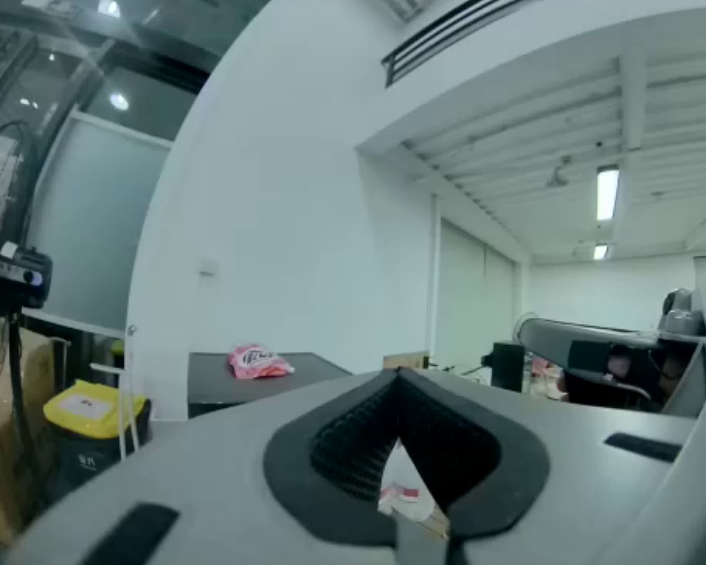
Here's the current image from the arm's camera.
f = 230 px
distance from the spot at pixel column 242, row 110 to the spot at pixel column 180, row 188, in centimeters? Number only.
61.7
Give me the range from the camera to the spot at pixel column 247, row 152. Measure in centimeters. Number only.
124.8
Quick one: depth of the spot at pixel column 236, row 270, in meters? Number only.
1.273
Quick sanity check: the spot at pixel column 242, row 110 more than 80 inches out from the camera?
No.
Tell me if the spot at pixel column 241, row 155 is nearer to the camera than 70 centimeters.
No.
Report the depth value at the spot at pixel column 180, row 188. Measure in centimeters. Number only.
106.5
